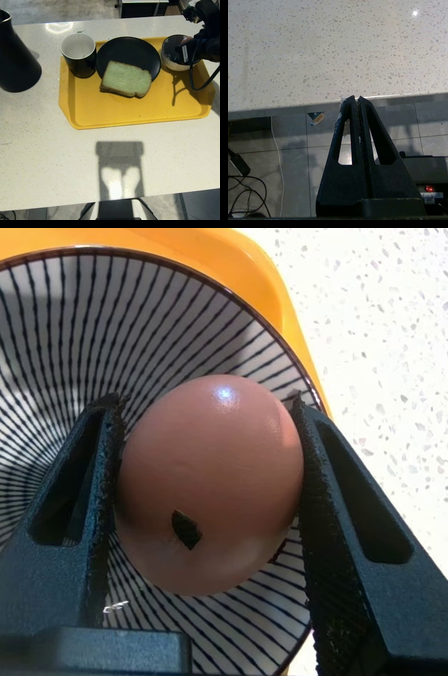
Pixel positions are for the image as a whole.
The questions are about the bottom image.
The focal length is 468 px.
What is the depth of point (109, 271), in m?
0.114
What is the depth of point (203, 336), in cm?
13.0
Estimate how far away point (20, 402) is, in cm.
13.4
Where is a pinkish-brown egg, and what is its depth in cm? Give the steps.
Pixel: (209, 485)
Edge pixels: (119, 470), (297, 503)
Size in pixels = sqrt((297 - 119)^2 + (503 - 470)^2) = 181 px
Physical size: about 3.9 cm
Depth = focal length * physical size / size in pixels = 468 * 3.9 / 181 = 10.1 cm
